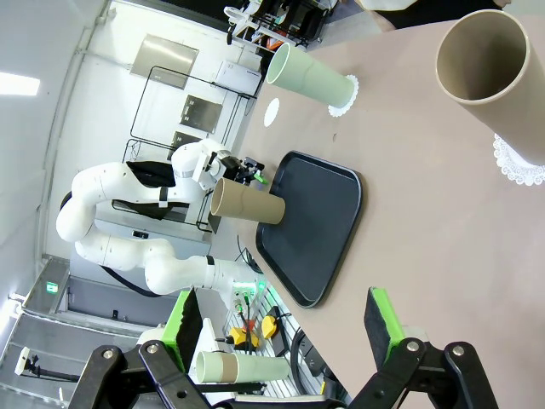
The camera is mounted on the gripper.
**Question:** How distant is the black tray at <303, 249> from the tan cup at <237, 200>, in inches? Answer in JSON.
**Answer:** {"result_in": 6.8}

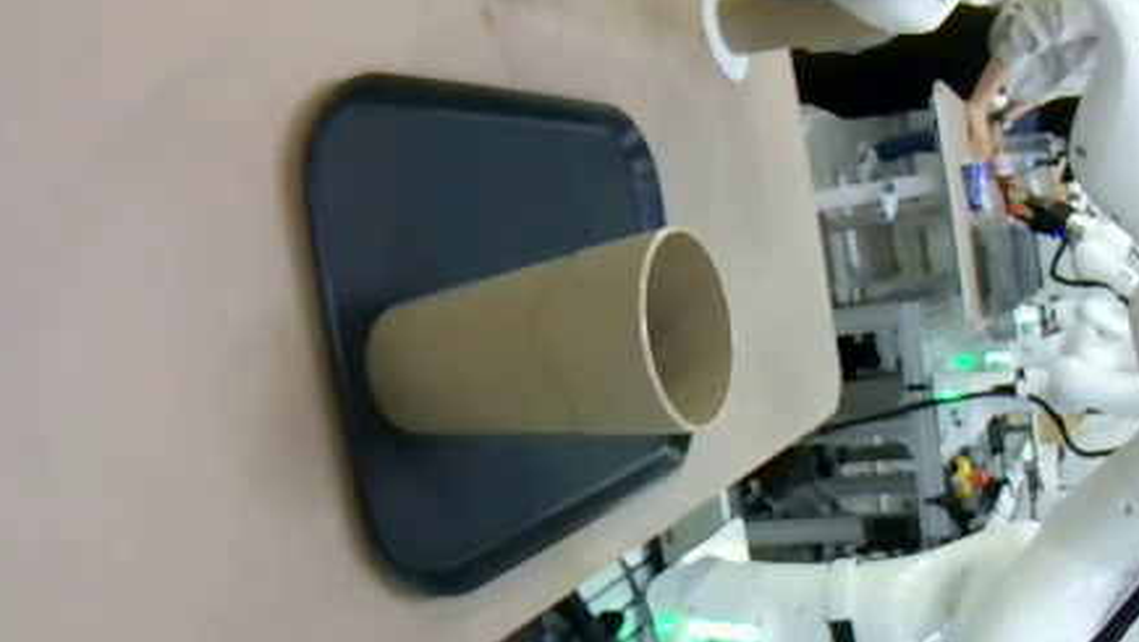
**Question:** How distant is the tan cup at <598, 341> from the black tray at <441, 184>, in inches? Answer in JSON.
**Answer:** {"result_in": 7.5}

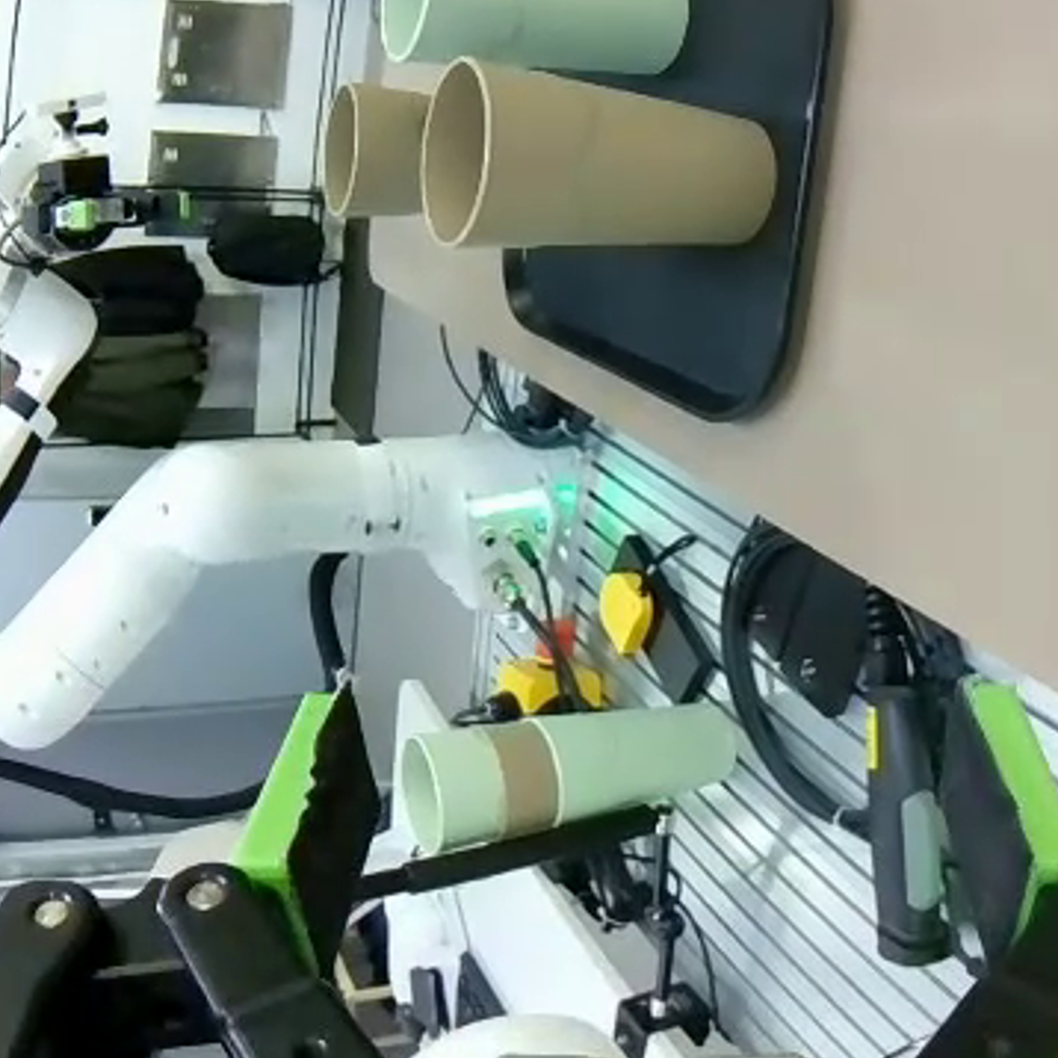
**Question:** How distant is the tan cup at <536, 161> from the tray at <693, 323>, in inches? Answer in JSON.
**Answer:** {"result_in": 6.8}

